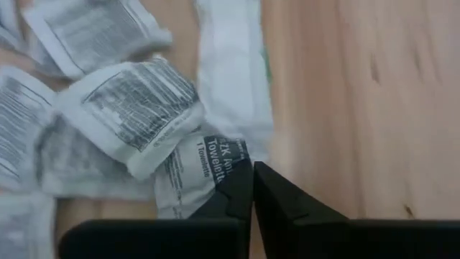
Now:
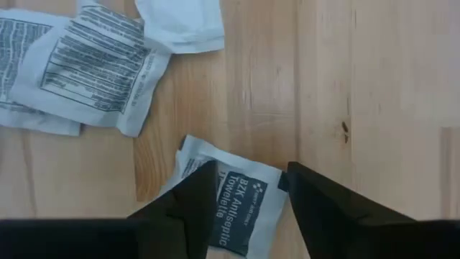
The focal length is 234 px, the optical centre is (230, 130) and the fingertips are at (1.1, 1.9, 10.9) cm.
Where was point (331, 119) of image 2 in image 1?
[395, 203]
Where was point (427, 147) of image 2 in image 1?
out of view
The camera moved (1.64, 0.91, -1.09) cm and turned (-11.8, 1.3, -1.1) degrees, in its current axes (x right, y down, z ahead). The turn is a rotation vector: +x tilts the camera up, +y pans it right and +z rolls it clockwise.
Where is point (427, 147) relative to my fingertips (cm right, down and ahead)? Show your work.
In image 1: out of view, so can't triangulate
Depth ≈ 10.4 cm
Right of the camera ≈ 8.9 cm
Down from the camera ≈ 0.8 cm
From the fingertips = (right, down, depth) - fingertips = (8.9, 0.8, 10.4) - (1.1, 1.9, 10.9) = (7.8, -1.1, -0.5) cm
Between the fingers? no
